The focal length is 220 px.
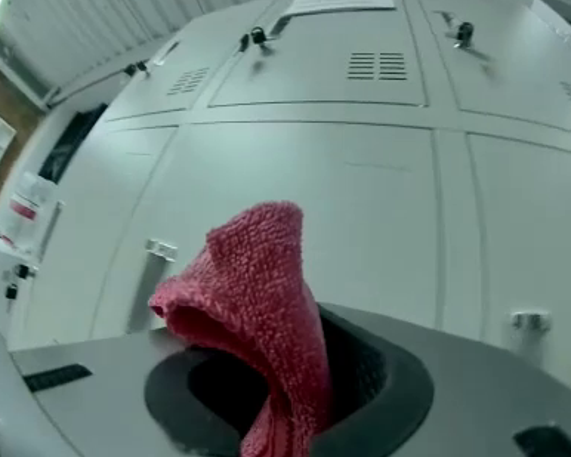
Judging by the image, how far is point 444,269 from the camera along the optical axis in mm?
128

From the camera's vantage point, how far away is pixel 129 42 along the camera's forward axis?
1617 millimetres

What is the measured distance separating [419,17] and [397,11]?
4.3 cm

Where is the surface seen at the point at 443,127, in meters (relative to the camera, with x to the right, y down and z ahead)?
(0.141, -0.086, 0.160)

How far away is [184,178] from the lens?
22.2 centimetres

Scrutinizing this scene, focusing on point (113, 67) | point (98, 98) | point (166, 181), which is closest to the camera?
point (166, 181)

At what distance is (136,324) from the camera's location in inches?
7.07

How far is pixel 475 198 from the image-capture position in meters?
0.134

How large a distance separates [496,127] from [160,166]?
35.8 cm

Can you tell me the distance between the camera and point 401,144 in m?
0.166

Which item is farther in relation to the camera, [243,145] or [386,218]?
[243,145]

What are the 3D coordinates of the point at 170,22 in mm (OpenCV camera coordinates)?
(-1053, -1758, 1368)

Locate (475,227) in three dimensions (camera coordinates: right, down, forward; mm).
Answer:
(133, 3, 129)

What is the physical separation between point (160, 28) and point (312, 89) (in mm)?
2377

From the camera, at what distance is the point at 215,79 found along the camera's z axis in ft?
0.930

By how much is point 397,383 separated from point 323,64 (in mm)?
305

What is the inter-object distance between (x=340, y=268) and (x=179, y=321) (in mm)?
108

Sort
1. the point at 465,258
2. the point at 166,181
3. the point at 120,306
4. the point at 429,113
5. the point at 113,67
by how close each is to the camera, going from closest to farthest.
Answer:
the point at 465,258, the point at 429,113, the point at 120,306, the point at 166,181, the point at 113,67

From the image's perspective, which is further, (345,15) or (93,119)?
(93,119)

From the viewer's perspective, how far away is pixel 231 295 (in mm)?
60

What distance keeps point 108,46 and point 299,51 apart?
3.074 metres

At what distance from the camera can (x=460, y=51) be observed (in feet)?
0.605

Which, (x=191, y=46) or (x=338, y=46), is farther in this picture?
(x=191, y=46)
